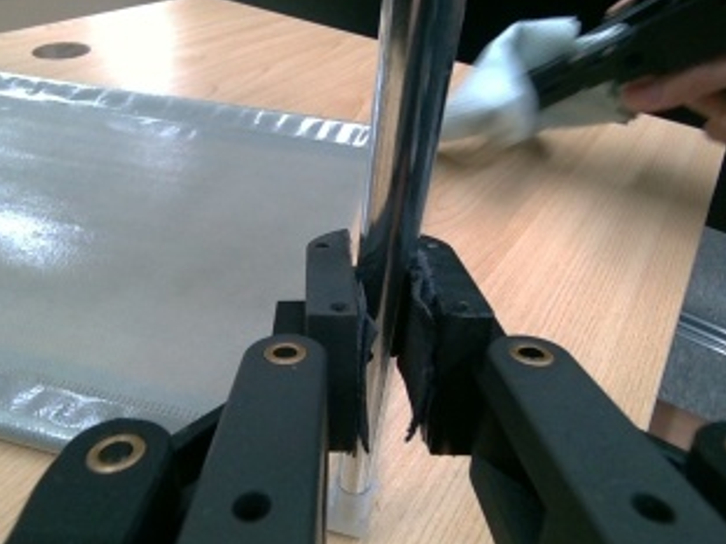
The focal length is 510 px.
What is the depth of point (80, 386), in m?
0.19
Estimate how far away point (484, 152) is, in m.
0.35
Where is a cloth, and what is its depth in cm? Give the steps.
Location: (491, 110)
Edge pixels: (515, 25), (538, 132)
Size in pixels = √((538 - 515)² + (132 - 25)²) = 109 px
Real size ≈ 6.9 cm
Depth = focal length × real size / size in pixels = 510 × 6.9 / 109 = 32.3 cm
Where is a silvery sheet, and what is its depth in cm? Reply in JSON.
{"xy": [75, 225], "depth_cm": 26.0}
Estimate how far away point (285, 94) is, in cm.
40.9
